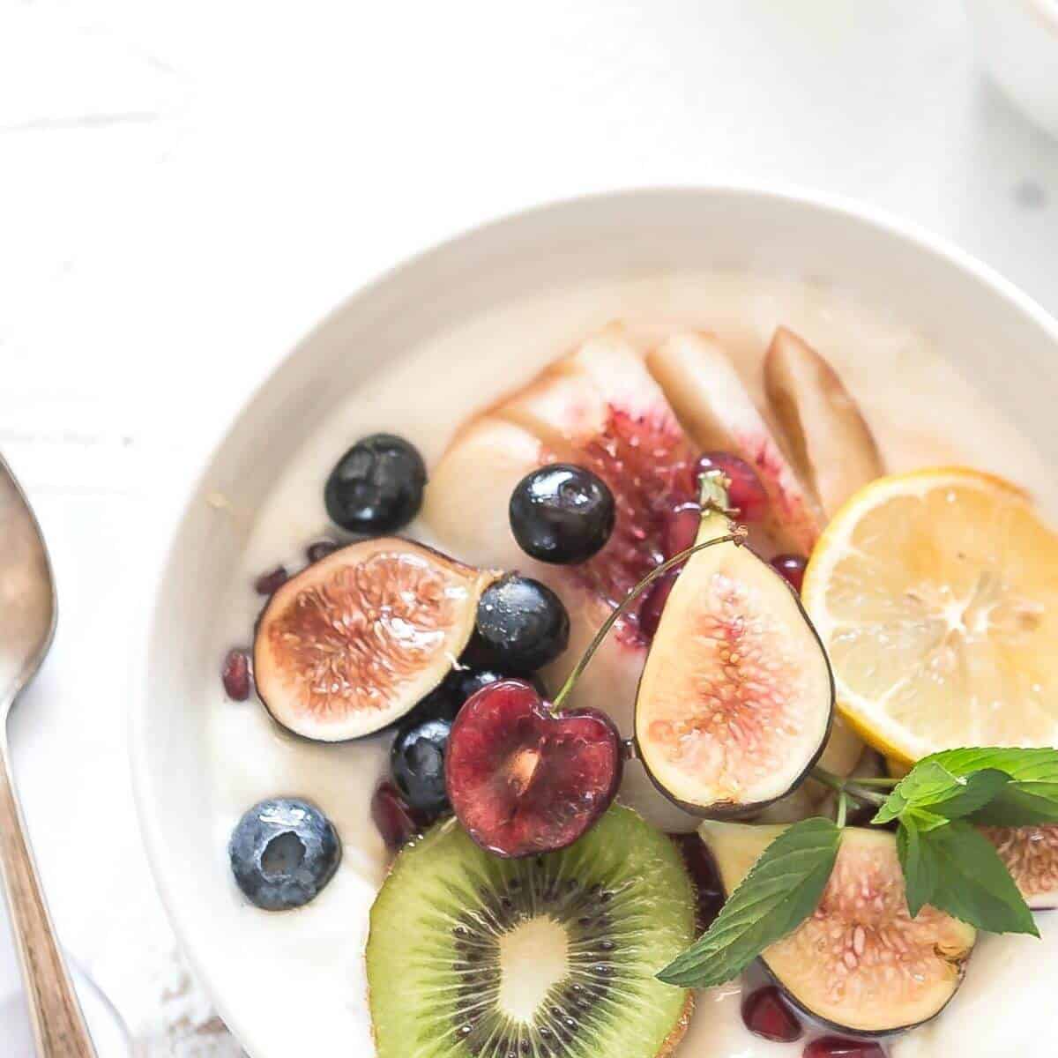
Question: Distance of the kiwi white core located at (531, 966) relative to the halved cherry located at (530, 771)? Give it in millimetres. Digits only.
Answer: 30

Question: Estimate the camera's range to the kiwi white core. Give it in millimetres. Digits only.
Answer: 271

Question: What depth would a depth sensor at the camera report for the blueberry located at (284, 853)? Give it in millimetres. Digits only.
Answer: 272

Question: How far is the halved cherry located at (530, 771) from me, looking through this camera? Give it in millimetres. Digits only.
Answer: 263

